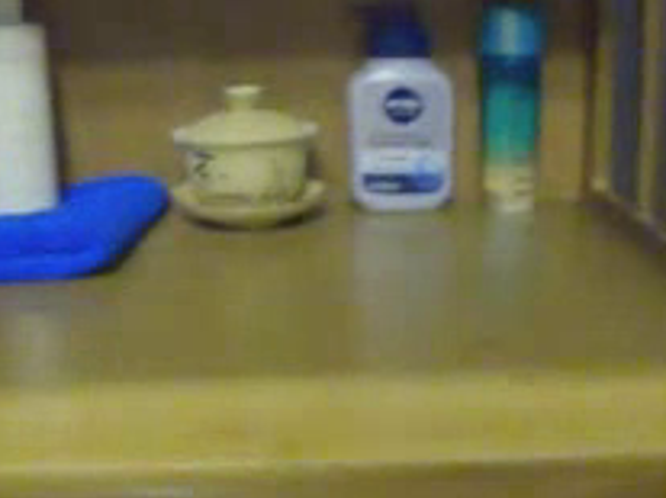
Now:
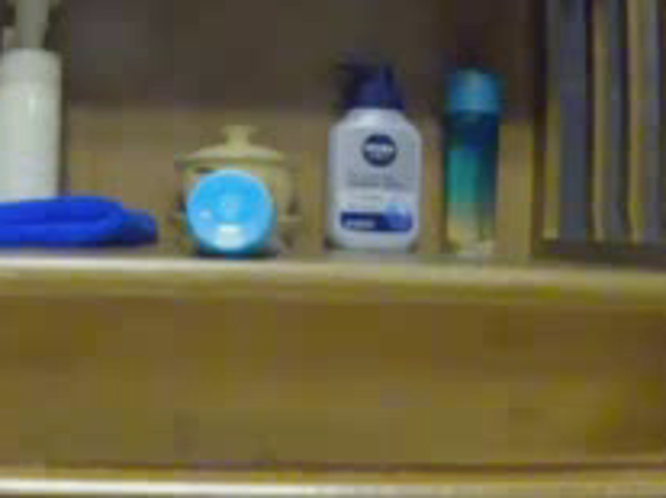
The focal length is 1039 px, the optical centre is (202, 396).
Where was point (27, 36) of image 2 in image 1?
[3, 8]
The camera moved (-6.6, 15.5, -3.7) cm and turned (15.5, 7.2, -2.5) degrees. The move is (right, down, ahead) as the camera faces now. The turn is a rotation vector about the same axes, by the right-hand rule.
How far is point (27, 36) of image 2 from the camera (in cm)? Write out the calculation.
In image 1: (3, 8)
Lens distortion: too large to triangulate
Depth ≈ 62.3 cm
